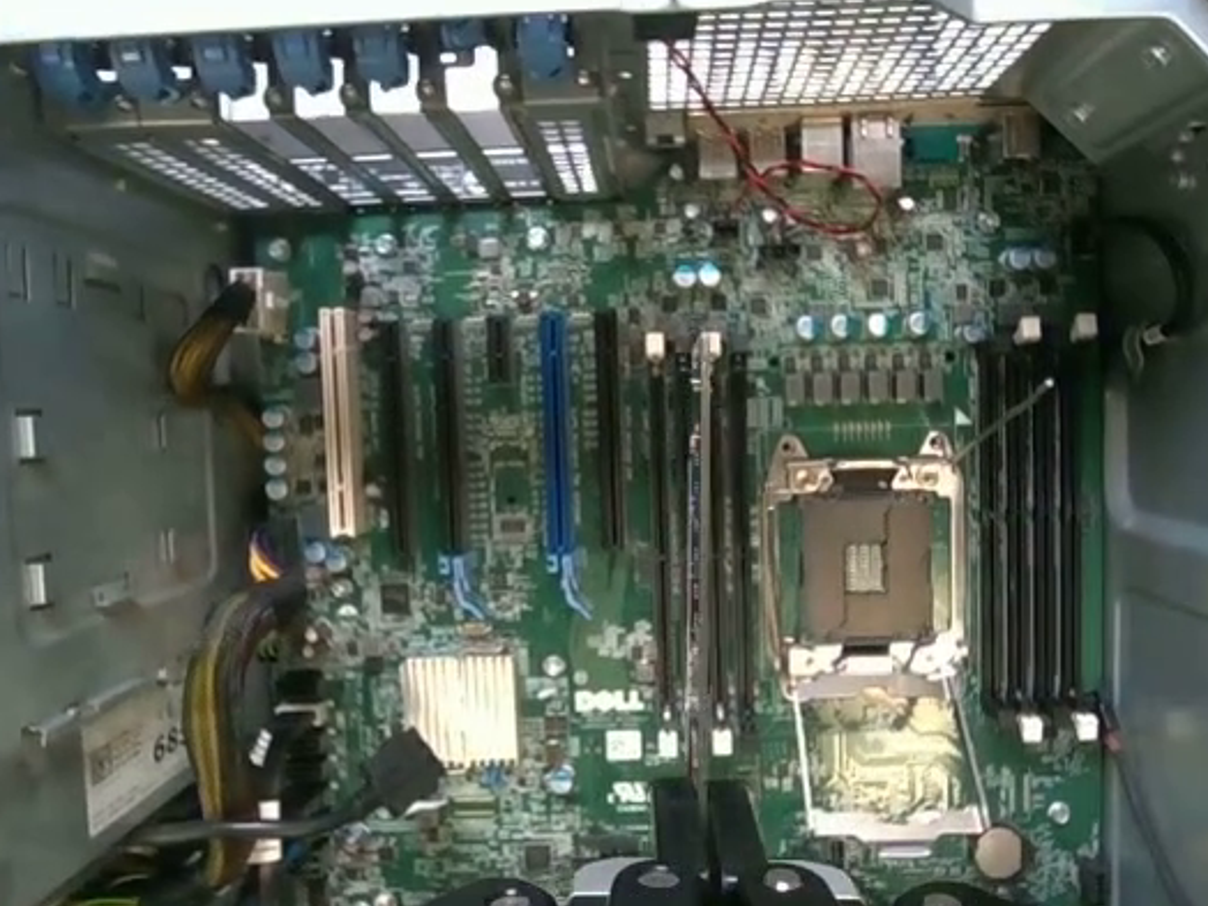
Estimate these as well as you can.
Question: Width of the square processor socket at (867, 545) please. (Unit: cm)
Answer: Approx. 4.9 centimeters

